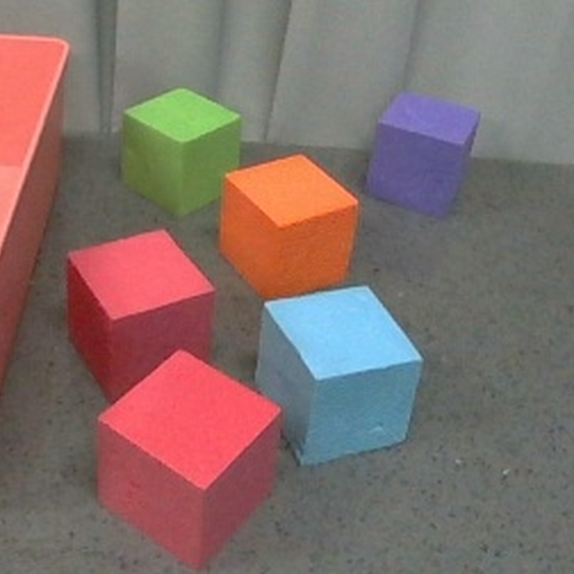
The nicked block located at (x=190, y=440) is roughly 8.2 cm across.
